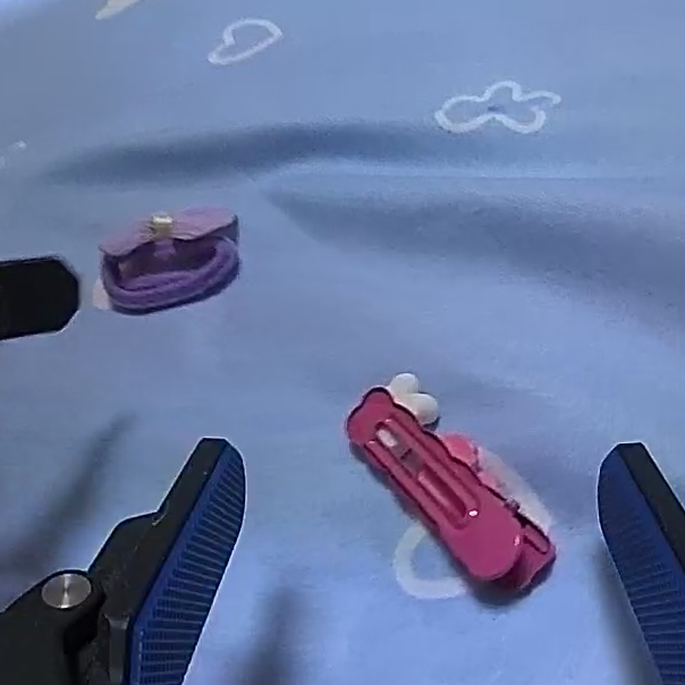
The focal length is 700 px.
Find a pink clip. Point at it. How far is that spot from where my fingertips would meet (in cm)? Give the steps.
Where the fingertips would meet: at (422, 463), depth ≈ 12.9 cm
Pink clip: at (487, 534), depth ≈ 13.0 cm
Forward = object depth − fingertip depth = 13.0 − 12.9 = 0.1 cm
Right of the fingertips ≈ 1.3 cm
Down from the fingertips ≈ 1.5 cm
Straight-line distance = √(forward² + right² + down²) = √(0.1² + 1.3² + 1.5²) = 2.0 cm
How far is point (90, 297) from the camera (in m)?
0.23
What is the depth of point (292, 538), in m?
0.15
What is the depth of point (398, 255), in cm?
19.9
